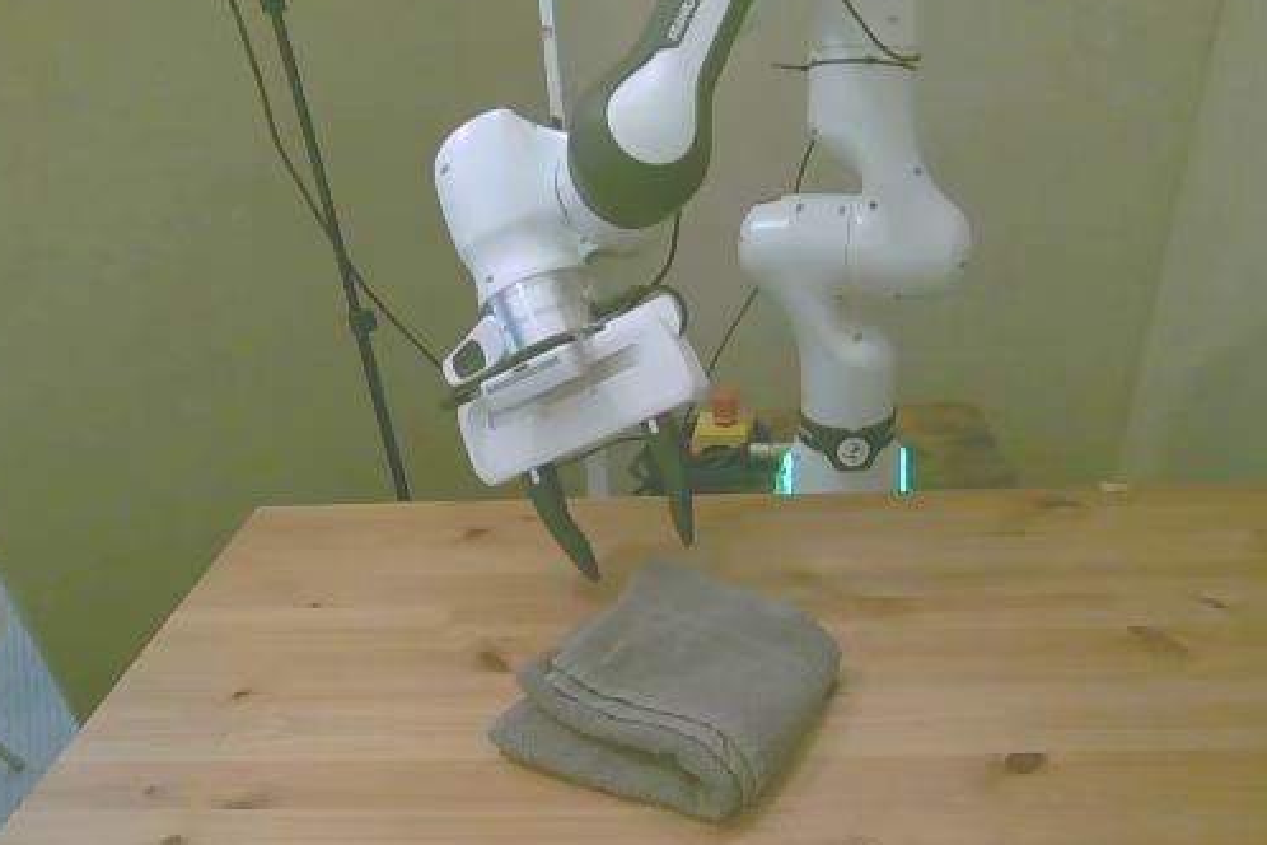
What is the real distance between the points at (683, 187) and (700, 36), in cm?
11.1
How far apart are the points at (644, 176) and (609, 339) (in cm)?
12.0
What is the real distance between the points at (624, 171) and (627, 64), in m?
0.077
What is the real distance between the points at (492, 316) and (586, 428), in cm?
10.7
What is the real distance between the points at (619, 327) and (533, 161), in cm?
14.0
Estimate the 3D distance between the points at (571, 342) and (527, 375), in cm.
4.2
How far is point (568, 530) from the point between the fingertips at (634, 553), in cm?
5.6
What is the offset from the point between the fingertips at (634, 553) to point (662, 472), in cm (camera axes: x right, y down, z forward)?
2.3, -6.1, -3.3
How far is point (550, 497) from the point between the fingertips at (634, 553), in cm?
8.0
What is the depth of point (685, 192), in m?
0.694
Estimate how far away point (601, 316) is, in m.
0.756
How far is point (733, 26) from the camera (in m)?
0.716
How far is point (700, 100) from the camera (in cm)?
69.2
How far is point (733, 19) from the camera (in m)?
0.716
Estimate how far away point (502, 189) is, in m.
0.723
